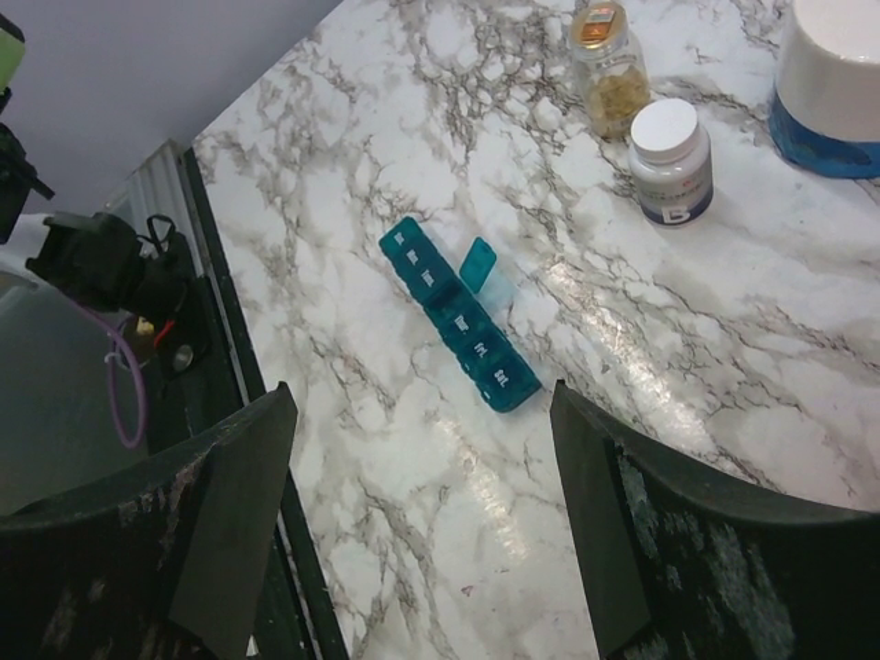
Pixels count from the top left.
Seen from the wrist camera, the bottle seen at (670, 150) is offset from the fingertips by 144 millimetres to the right.
The forward offset of the bottle seen at (670, 150) from the gripper's fingertips along the approach axis is 210 millimetres.
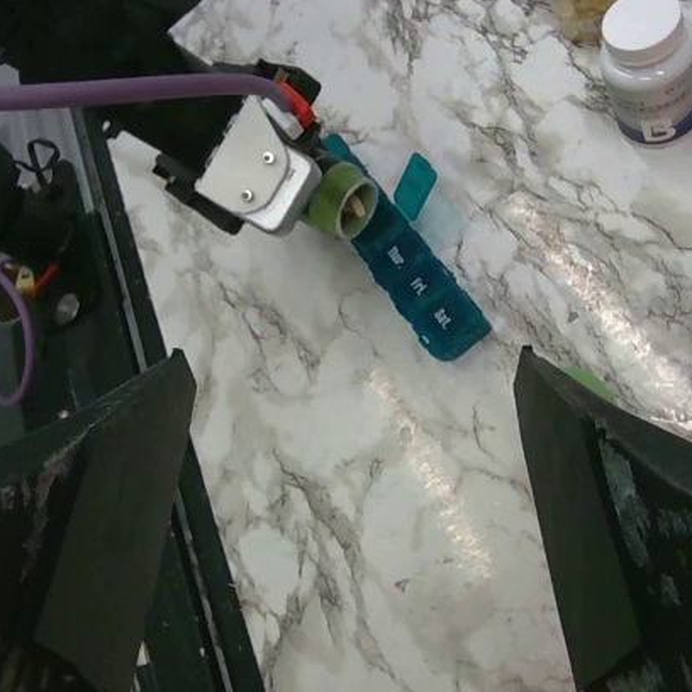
Seen from the wrist camera, the white-capped bottle seen at (652, 72) is offset from the fingertips by 149 millimetres to the right.
The forward offset of the white-capped bottle seen at (652, 72) from the gripper's fingertips along the approach axis is 226 millimetres.
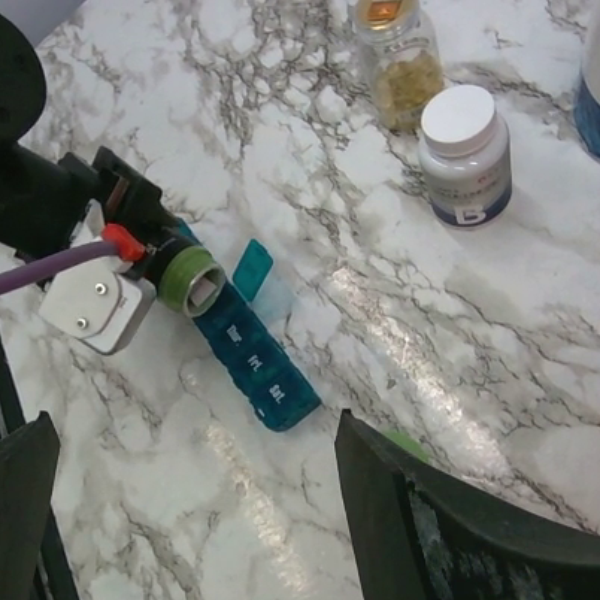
Seen from the wrist camera, the bottle seen at (464, 138) is offset from the fingertips by 141 millimetres to the right.
The forward offset of the bottle seen at (464, 138) from the gripper's fingertips along the approach axis is 212 millimetres.
